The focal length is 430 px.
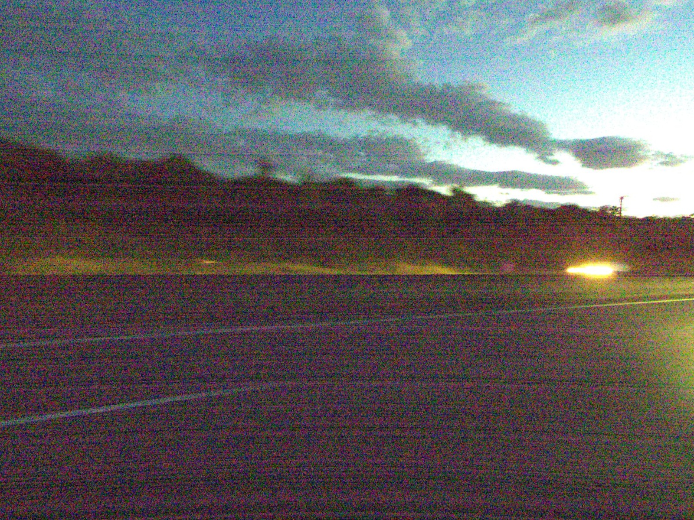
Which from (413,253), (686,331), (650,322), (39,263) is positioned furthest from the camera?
(413,253)

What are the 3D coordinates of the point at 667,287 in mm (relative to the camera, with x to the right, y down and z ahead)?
(15755, 1288, 21175)

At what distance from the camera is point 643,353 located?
7.10 m

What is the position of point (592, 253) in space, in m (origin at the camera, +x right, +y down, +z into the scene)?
(33.94, -0.88, 59.40)

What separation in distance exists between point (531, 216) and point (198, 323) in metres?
55.2

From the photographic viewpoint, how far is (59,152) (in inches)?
1257

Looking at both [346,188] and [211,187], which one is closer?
[211,187]

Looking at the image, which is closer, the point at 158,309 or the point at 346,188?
the point at 158,309

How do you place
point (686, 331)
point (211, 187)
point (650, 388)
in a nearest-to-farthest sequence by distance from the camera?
point (650, 388) → point (686, 331) → point (211, 187)

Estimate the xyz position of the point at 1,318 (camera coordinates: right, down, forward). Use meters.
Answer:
(-6.27, 1.01, 7.66)

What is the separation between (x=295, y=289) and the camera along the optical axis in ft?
35.5

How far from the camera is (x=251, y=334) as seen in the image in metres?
7.91

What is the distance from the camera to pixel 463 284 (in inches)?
547

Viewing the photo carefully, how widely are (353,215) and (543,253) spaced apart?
88.1ft

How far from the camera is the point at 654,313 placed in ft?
41.7

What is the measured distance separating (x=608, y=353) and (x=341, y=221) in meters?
33.2

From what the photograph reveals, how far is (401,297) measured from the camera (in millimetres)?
12513

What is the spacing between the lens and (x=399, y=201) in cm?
4674

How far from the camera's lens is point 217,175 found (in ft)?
118

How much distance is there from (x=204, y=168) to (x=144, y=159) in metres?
5.35

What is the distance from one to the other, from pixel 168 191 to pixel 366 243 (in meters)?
17.6

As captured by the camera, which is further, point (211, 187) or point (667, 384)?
point (211, 187)

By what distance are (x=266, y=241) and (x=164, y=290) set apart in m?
26.1
